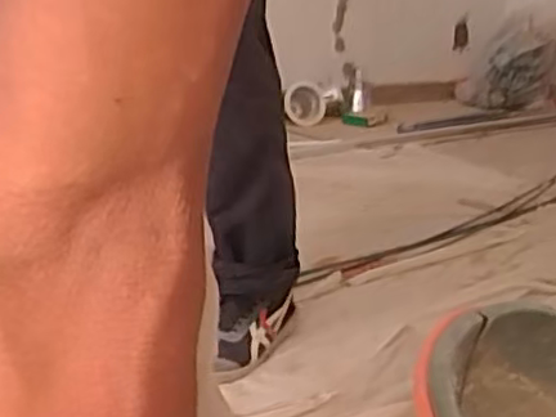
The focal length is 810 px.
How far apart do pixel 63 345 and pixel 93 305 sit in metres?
0.013

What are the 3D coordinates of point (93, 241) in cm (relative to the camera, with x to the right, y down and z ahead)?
(-5.0, 0.9, 22.5)

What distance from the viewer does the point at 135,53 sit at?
0.647 ft

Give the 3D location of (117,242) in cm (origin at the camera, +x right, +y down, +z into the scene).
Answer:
(-4.3, 1.0, 22.6)

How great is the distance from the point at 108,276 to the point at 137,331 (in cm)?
1.7

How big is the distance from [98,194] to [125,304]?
3.0 centimetres

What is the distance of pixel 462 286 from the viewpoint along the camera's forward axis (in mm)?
1493

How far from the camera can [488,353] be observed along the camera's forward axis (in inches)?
37.09

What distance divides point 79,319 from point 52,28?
0.075m

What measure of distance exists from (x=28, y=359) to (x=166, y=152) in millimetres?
66

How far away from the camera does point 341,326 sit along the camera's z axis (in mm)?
1356

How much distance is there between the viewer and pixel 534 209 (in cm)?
199.3

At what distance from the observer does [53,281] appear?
223 mm

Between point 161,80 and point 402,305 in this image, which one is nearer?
point 161,80

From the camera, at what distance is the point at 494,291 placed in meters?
1.472

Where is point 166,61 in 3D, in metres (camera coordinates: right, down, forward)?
(-0.026, -0.034, 0.201)

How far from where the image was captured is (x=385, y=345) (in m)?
1.286

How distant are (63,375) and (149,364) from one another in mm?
23

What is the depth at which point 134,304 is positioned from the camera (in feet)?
0.732
